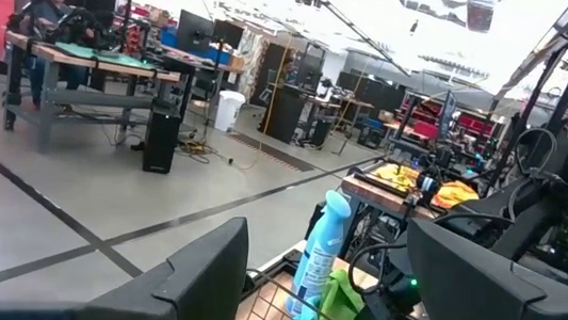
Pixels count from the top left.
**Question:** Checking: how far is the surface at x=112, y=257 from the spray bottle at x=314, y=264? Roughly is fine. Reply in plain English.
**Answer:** The spray bottle at x=314, y=264 lies at a distance from the surface at x=112, y=257 of about 6 feet.

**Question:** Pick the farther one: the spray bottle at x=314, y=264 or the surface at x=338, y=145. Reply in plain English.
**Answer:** Checking the spray bottle at x=314, y=264 against the surface at x=338, y=145, the farther from the camera turns out to be the surface at x=338, y=145.

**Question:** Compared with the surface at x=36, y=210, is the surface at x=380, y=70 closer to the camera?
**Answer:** no

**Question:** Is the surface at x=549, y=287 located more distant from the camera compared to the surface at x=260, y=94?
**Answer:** no

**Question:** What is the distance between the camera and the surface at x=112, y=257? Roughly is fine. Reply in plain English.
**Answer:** The distance between the lens and the surface at x=112, y=257 is 7 feet.

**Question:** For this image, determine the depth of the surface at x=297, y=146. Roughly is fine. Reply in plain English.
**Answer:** The camera sees the surface at x=297, y=146 at a depth of 20 feet.

